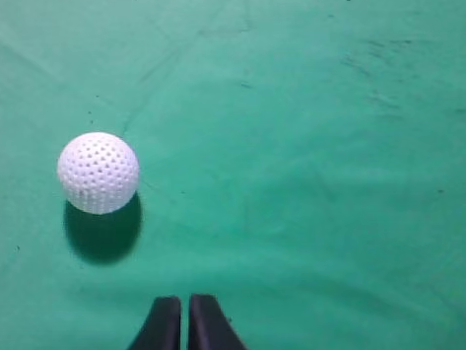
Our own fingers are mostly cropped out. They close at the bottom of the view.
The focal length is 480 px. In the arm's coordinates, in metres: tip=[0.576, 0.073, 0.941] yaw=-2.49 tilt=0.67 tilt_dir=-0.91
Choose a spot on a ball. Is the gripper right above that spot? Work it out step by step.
Ball: at (98, 165)
Where the gripper would land: (184, 345)
Offset right in the image ≈ -0.041 m
Offset up in the image ≈ 0.079 m
Image right, in the arm's axes = (cos(yaw), sin(yaw)) = (cos(-2.49), sin(-2.49)) = (-0.795, -0.606)
Image up, in the arm's axes = (-sin(yaw), cos(yaw)) = (0.606, -0.795)
Move = offset right * image right + offset up * image up = -0.041 * (-0.795, -0.606) + 0.079 * (0.606, -0.795) = (0.080, -0.038) m
Goal = tip + move = (0.576, 0.073) + (0.080, -0.038) = (0.656, 0.035) m
Distance to move = sqrt(0.080^2 + (-0.038)^2) = 0.089 m
Lined up (within 0.02 m)? 0.089 >= 0.02, so no
